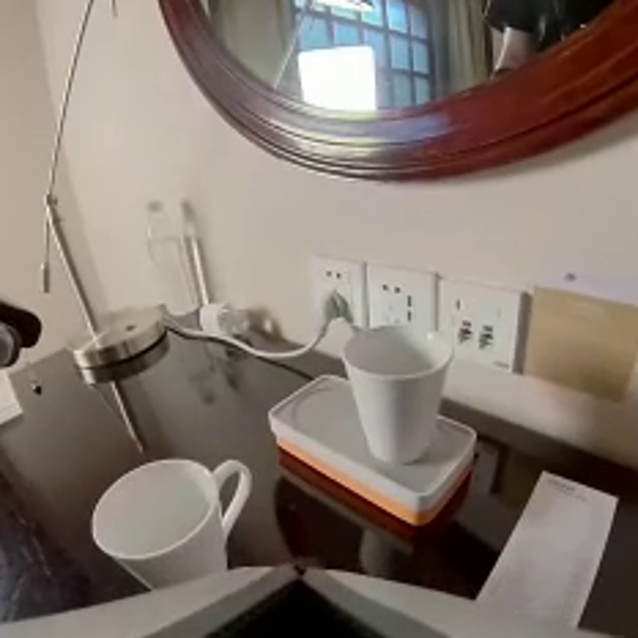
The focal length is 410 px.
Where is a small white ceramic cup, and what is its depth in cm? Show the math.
Pixel: (398, 349)
Edge pixels: (397, 327), (397, 461)
Apparent size = 461 - 327 = 134 px
Real size ~ 11.1 cm
Distance = focal length * real size / apparent size = 410 * 11.1 / 134 = 34.0 cm
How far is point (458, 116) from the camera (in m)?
0.31
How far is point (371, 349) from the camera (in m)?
0.34
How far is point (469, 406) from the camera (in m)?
0.45
